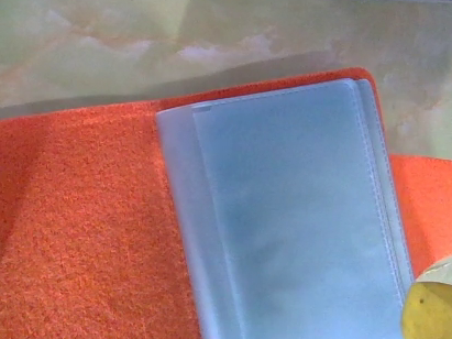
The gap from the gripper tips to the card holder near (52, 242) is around 35mm.
